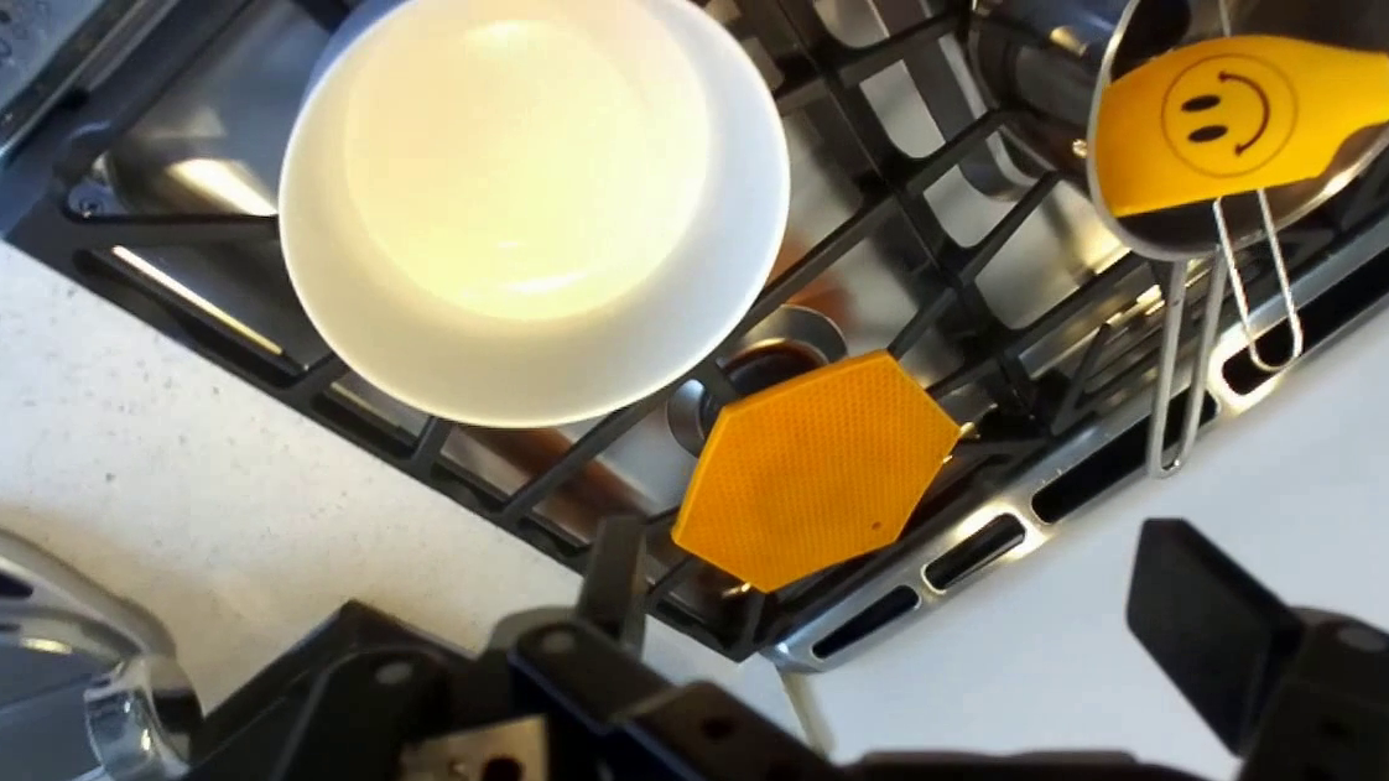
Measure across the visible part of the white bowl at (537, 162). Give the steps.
Real span ≈ 17.4 cm
Edge pixels: (281, 213), (785, 213)
Apparent span = 785 − 281 = 504 px
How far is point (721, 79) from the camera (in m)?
0.320
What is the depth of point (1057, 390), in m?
0.606
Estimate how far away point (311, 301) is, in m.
0.304
